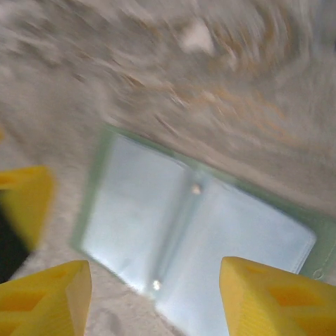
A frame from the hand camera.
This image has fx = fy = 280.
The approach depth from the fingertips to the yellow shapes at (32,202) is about 4 centimetres.
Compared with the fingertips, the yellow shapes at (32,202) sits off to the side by 6 centimetres left.
